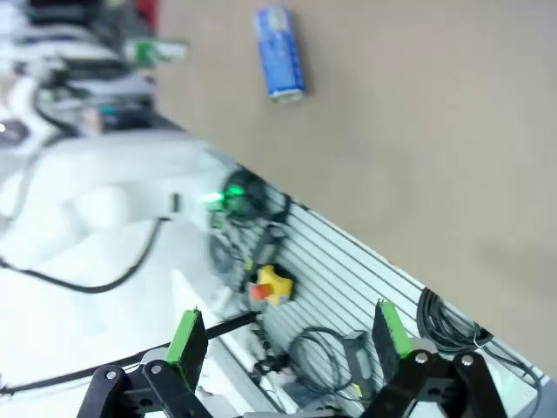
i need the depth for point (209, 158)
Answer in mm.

Somewhere near 935mm.

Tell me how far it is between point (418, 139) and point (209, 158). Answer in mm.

I get 715mm.

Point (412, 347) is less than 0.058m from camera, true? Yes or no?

No

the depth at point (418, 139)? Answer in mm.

Somewhere near 323mm.

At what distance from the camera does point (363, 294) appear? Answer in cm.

Roughly 61cm.

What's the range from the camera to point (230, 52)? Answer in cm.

Depth: 55cm.

